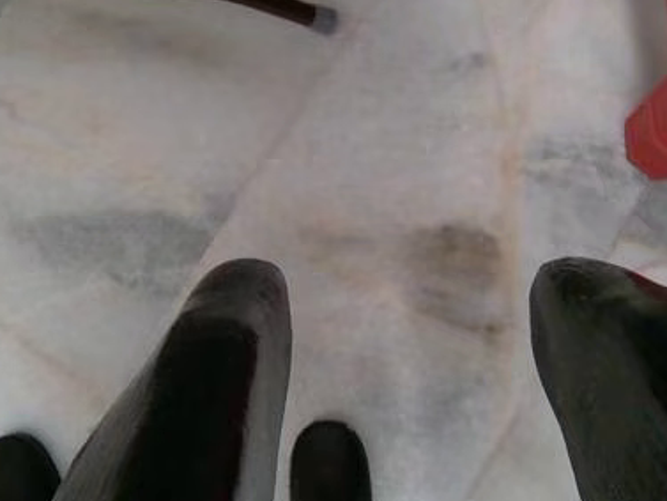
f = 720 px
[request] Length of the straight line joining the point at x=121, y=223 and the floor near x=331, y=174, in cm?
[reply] 21.0 centimetres
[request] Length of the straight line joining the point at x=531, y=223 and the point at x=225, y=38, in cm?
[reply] 35.2 centimetres
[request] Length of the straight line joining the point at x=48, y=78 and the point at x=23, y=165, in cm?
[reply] 9.3 centimetres
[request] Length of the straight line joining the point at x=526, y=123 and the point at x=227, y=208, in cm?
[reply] 29.8 centimetres
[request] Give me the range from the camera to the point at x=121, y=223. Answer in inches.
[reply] 27.2 inches
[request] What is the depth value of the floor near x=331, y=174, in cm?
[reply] 69.0 centimetres
